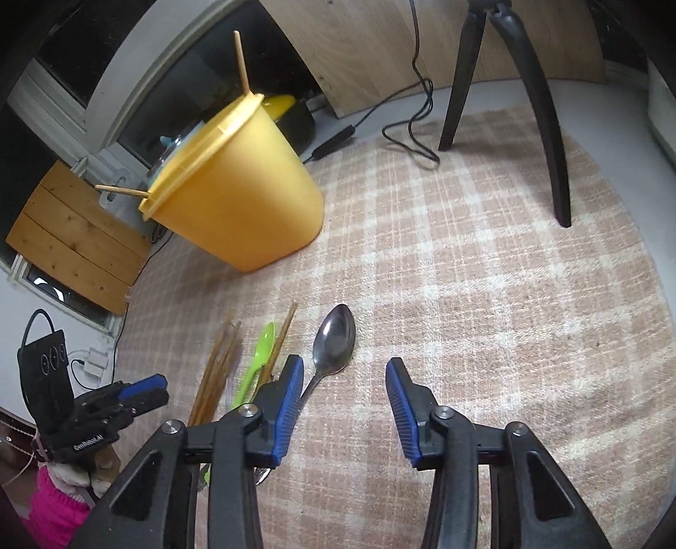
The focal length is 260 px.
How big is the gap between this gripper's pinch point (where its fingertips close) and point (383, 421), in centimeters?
5.5

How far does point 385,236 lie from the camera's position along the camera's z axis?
0.699ft

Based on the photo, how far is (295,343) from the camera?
0.684ft

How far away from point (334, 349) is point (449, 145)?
0.748 ft

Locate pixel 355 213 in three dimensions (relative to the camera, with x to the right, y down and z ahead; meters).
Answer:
(0.015, -0.077, 0.242)

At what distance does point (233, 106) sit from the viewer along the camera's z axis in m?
0.193

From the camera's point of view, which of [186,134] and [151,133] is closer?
[186,134]

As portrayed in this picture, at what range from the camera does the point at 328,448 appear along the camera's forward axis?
156mm

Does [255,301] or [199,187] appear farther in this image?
[255,301]

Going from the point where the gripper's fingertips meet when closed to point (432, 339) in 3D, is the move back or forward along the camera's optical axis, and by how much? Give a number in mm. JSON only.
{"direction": "forward", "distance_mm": 29}

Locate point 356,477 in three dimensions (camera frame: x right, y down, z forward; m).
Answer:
(0.011, 0.119, 0.137)

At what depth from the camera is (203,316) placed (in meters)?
0.294

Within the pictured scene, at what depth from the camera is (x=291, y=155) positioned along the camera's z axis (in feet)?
0.700

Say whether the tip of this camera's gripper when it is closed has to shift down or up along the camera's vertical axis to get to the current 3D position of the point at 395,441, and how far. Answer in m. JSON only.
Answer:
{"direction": "down", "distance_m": 0.054}

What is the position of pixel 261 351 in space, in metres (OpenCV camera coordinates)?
(-0.069, 0.050, 0.215)

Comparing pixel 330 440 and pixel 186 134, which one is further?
pixel 186 134

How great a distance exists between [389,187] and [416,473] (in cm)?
24.1

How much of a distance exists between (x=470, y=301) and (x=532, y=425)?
0.091 metres

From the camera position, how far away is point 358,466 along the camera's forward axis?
0.141 metres

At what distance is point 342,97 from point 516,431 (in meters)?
0.469

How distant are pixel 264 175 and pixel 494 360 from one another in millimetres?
206

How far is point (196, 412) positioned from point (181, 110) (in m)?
0.670

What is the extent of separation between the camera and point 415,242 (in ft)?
0.646

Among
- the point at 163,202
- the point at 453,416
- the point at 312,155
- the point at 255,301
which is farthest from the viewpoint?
the point at 312,155

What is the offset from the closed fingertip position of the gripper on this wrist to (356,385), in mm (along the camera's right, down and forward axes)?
(10, 26, 40)

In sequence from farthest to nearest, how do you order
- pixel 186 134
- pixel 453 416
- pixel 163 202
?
pixel 186 134, pixel 163 202, pixel 453 416

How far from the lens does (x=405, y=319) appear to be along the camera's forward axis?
174mm
